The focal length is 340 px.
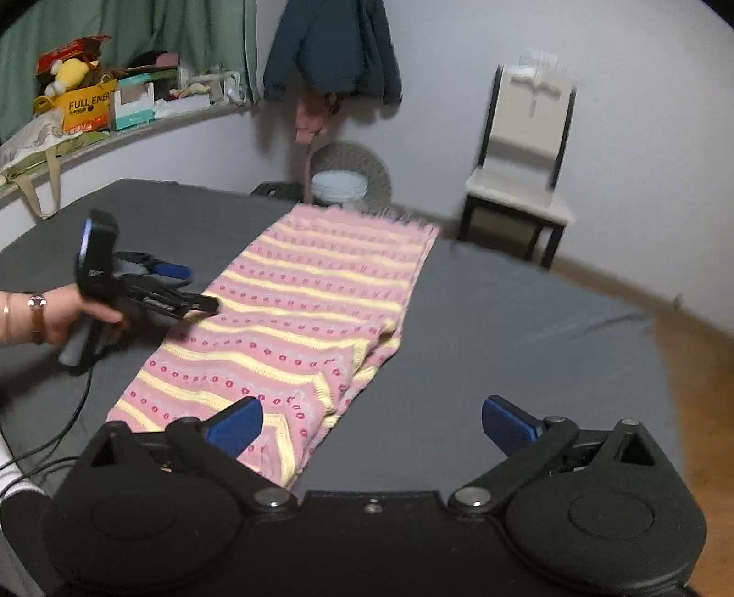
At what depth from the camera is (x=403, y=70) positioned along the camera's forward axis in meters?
1.313

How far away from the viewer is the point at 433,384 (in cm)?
34.5

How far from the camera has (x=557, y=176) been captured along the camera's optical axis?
1.286m

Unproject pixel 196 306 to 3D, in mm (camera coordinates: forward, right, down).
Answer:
(328, -190, -13)

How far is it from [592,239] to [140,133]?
6.633 ft

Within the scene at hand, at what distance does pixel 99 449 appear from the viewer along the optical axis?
2.40 inches

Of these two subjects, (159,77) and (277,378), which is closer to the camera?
(277,378)

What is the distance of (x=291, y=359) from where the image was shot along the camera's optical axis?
31.3 cm

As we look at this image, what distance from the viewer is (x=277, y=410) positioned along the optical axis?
0.853ft

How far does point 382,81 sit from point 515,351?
54.96 inches

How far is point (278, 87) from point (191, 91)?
1.357 feet

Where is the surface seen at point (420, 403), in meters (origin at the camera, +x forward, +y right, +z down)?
(0.324, 0.045, 0.082)

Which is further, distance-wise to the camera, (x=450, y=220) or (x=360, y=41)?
(x=450, y=220)

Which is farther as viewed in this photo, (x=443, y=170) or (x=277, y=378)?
(x=443, y=170)

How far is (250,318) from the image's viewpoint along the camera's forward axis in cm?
37.2

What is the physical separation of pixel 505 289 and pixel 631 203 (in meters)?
1.436

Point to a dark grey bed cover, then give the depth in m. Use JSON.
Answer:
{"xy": [513, 330], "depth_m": 0.413}

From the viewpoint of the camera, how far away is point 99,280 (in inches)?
9.85
